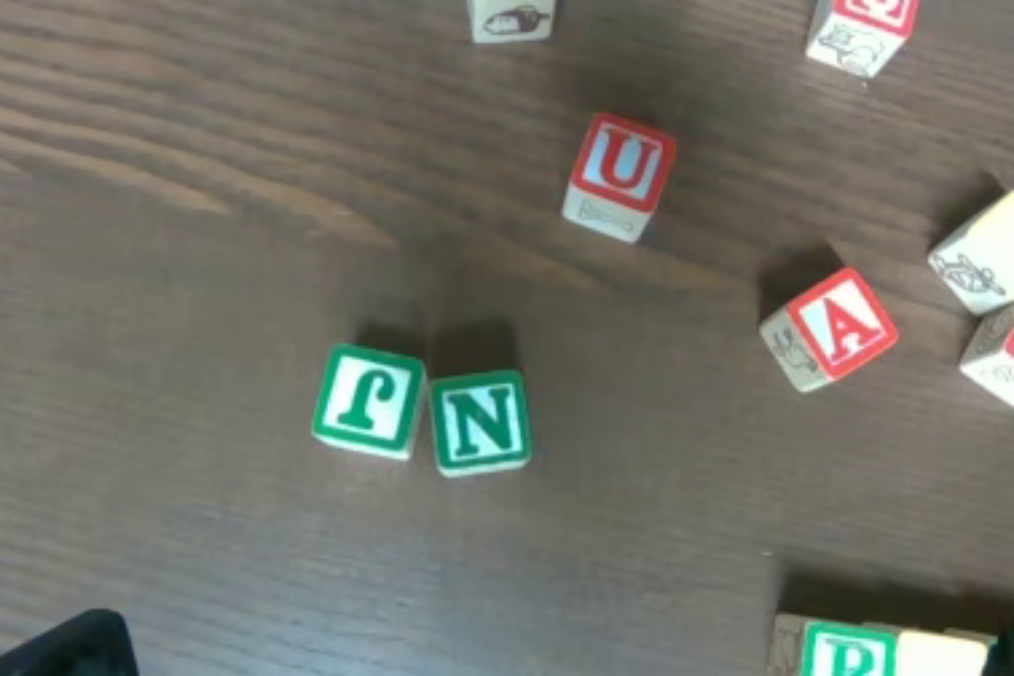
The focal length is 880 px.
Horizontal direction for moving the green-faced cube at 371,384 to the green-edged cube at 835,661? (left/right)
Answer: right
Is the green-edged cube at 835,661 down or up from the green-faced cube at 371,384 as it appears in the image?
Answer: down
Quick one: the green-faced cube at 371,384 wider than 4.3 cm? (yes/no)
Answer: no
